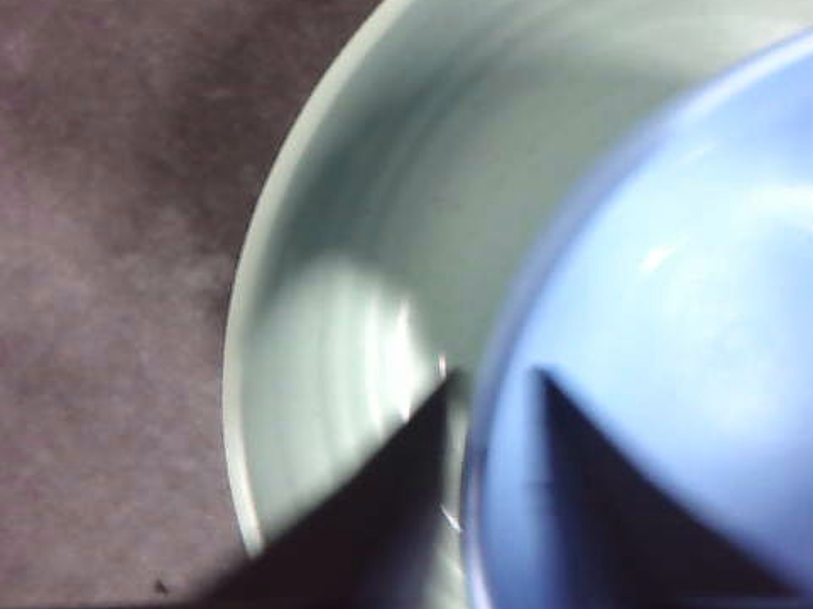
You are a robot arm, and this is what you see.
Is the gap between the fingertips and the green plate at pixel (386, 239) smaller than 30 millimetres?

No.

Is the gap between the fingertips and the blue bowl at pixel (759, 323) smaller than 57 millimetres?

No.

